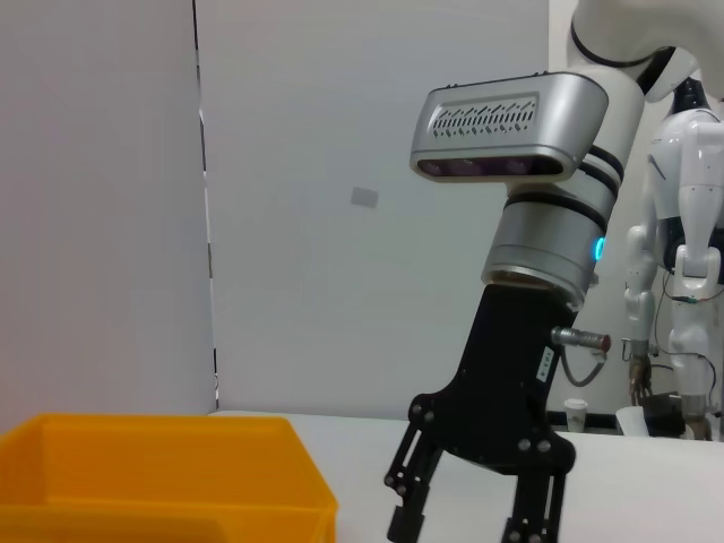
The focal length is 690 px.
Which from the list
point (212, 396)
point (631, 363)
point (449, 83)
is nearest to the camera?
point (449, 83)

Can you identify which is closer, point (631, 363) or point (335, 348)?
point (335, 348)

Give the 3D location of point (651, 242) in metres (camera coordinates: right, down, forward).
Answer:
(0.931, -0.102, 2.181)

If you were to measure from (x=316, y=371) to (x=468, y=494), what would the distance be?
27.6 centimetres

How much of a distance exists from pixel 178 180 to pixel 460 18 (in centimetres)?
35.5

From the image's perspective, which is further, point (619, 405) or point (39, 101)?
point (619, 405)

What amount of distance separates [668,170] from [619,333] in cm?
78.5

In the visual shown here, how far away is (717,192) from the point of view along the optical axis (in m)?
1.72

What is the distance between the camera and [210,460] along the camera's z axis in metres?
0.47

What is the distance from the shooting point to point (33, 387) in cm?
55.3

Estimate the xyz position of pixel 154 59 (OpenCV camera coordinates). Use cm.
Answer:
(-21.0, -22.7, 73.1)

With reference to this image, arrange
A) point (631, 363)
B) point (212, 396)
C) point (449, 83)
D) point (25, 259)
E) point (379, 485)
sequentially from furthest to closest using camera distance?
point (631, 363) > point (212, 396) > point (449, 83) > point (379, 485) > point (25, 259)

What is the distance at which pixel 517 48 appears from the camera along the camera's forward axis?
2.424 feet

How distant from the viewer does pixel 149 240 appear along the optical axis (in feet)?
2.33

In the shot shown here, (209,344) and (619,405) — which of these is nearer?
(209,344)

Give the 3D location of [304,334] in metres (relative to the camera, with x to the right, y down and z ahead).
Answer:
(-0.059, 0.071, 0.827)

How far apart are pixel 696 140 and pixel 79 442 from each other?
170.0 centimetres

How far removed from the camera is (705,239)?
1732mm

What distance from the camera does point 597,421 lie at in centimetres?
256.1

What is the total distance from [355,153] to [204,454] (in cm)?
41.8

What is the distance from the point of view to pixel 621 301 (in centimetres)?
247.5

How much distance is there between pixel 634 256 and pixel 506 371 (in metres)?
2.11

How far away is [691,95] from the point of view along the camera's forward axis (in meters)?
1.90
